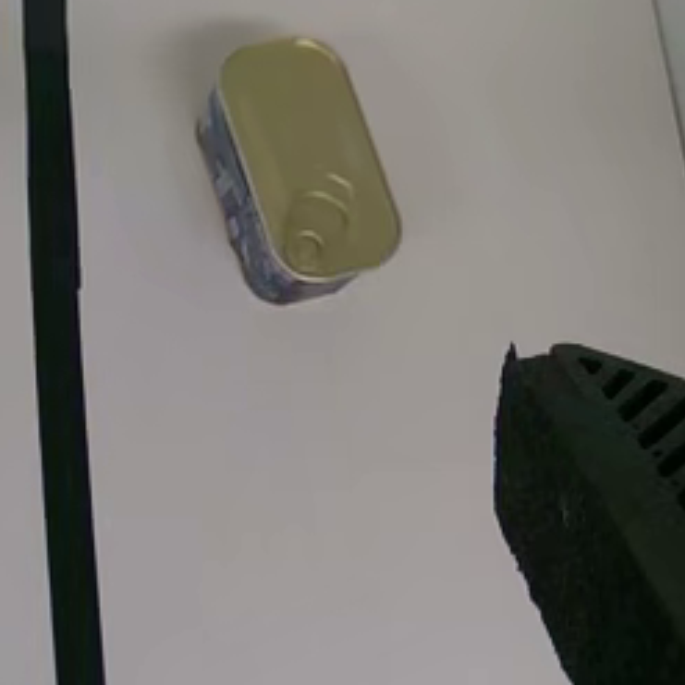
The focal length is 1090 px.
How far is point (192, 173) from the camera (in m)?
0.466
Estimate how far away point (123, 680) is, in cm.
40.2
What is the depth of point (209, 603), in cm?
41.8
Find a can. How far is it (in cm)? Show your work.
Position in the image: (287, 142)
Edges: (253, 45), (335, 292)
Apparent size = √((335 − 253)² + (292 − 45)²) = 260 px
Real size ≈ 10.4 cm
Depth = focal length × real size ÷ apparent size = 1090 × 10.4 ÷ 260 = 43.6 cm
